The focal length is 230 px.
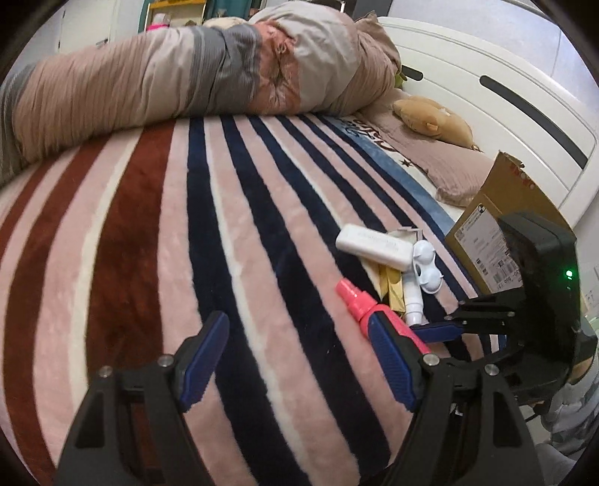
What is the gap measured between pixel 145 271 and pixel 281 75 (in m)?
0.508

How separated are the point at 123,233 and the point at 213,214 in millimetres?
105

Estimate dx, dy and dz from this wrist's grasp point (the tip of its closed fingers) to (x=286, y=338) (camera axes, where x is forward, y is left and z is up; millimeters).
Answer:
(38, 9, -31)

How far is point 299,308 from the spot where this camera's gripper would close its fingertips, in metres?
0.060

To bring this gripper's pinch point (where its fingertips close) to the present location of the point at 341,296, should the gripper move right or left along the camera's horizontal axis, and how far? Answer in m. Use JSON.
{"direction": "right", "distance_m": 0.040}

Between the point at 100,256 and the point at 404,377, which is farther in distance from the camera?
the point at 100,256

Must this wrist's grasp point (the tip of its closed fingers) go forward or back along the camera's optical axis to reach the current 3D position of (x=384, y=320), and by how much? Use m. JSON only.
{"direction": "back", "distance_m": 0.025}

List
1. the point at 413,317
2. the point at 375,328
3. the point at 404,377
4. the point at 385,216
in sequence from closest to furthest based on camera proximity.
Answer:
the point at 404,377, the point at 375,328, the point at 413,317, the point at 385,216

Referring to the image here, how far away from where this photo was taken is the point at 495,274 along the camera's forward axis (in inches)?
9.29

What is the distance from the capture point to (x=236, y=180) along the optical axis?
28.9 centimetres

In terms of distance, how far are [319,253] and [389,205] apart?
173 mm

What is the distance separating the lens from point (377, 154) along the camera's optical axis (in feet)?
1.563

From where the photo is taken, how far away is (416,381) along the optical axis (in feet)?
0.215

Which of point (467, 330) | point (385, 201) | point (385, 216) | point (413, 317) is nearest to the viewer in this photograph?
point (467, 330)

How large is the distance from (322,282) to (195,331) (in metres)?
0.120

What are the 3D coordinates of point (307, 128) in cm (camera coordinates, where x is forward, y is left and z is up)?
(48.8, -1.9, 29.6)

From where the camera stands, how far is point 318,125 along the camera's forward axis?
519 mm

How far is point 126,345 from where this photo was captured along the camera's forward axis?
0.127 metres

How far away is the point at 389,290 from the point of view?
0.698 feet

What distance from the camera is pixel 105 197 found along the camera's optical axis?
0.212 metres

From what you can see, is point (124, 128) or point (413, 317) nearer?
point (413, 317)

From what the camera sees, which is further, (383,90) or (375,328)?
(383,90)

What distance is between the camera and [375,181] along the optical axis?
378 millimetres

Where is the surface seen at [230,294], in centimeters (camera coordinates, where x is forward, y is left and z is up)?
(18.2, 5.6, -3.4)

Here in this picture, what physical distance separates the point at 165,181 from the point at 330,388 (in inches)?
11.92

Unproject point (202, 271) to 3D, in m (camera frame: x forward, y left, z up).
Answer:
(0.188, 0.084, -0.016)

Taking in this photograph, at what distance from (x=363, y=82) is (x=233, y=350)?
673mm
